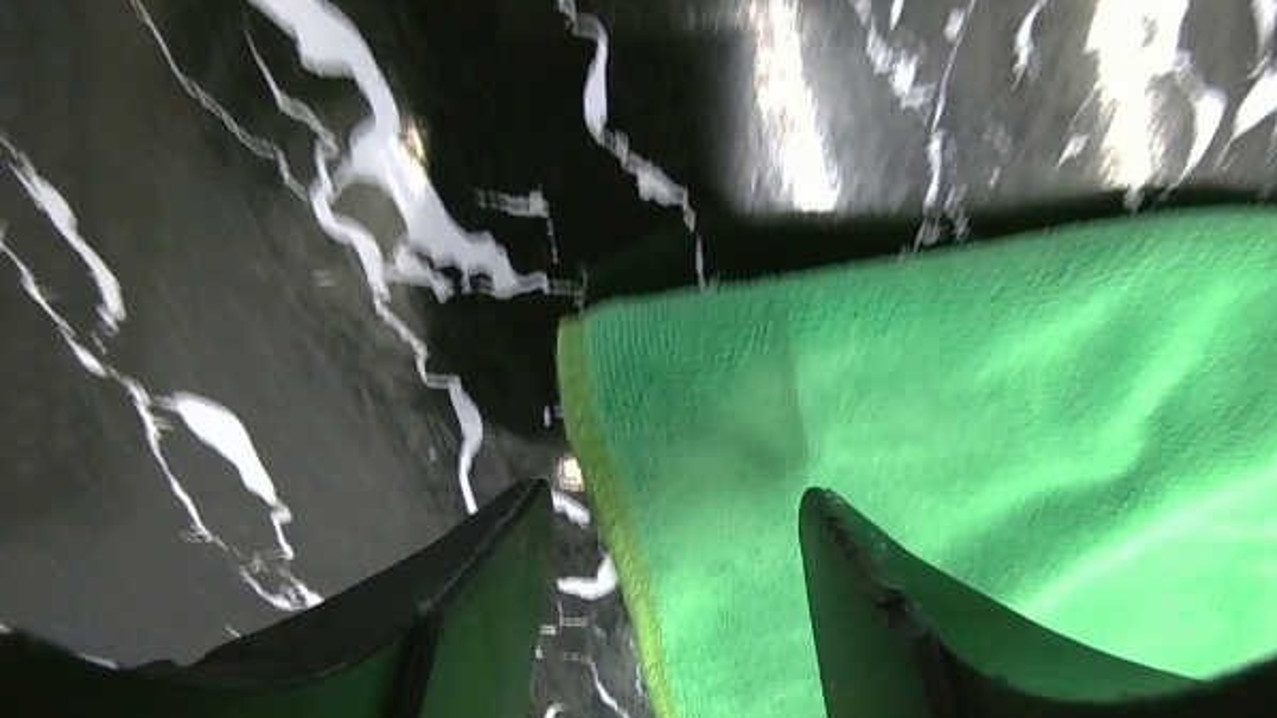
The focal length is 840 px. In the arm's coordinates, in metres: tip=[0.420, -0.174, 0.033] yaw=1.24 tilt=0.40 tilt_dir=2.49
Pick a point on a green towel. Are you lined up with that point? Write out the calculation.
Green towel: at (1102, 419)
Going straight down, the gripper lands at: (670, 478)
Gap right in the image ≈ 0.081 m
Gap up in the image ≈ 0.012 m
Image right, in the arm's axes = (cos(yaw), sin(yaw)) = (cos(1.24), sin(1.24)) = (0.325, 0.946)
Image up, in the arm's axes = (-sin(yaw), cos(yaw)) = (-0.946, 0.325)
Move = gap right × image right + gap up × image up = 0.081 × (0.325, 0.946) + 0.012 × (-0.946, 0.325) = (0.015, 0.081) m
New position = tip + move = (0.420, -0.174) + (0.015, 0.081) = (0.435, -0.093) m
Distance to move = √(0.015² + 0.081²) = 0.082 m
Lined up (within 0.02 m)? 0.082 ≥ 0.02, so no
